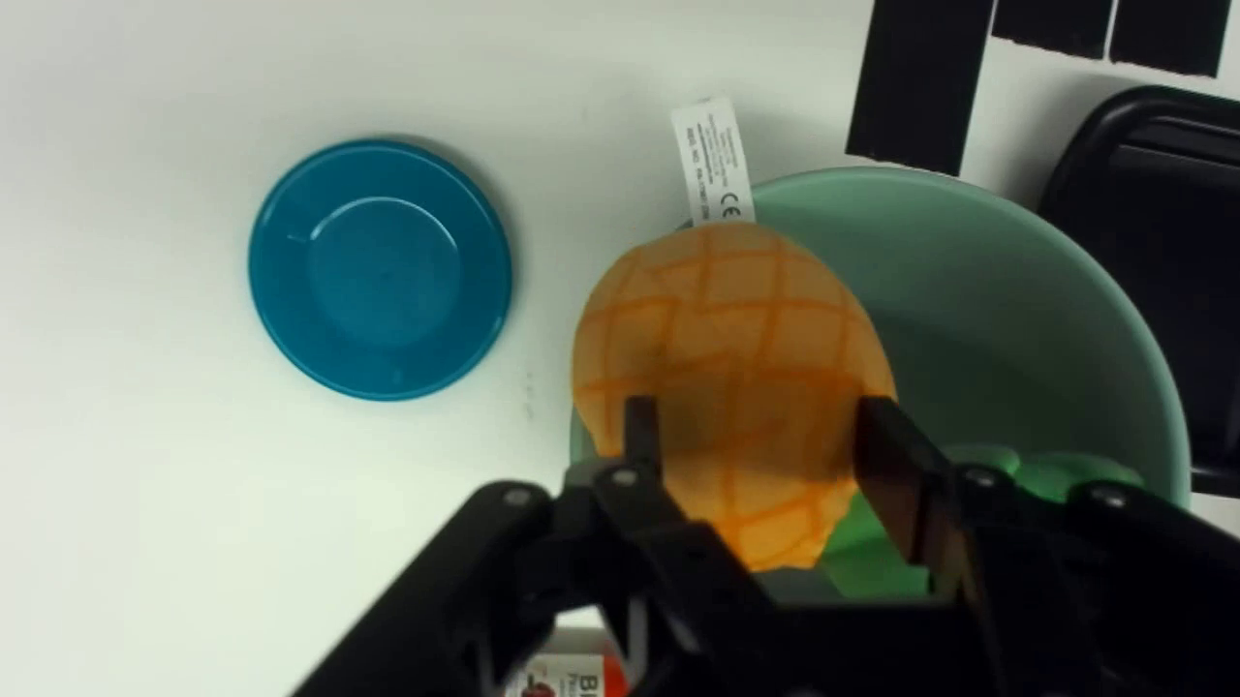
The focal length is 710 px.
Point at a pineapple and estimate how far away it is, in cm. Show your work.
Location: (736, 319)
Edges: (608, 269), (851, 455)
Size in the image = √((851 - 608)² + (455 - 269)²) = 306 px
Real size ≈ 7.6 cm
Depth = focal length × real size / size in the image = 710 × 7.6 / 306 = 17.6 cm
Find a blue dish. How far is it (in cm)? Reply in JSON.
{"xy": [384, 271], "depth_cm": 26.9}
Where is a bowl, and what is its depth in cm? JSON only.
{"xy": [1007, 339], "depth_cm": 25.0}
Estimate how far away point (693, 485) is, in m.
0.161
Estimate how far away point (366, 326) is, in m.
0.272
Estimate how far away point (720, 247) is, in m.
0.182
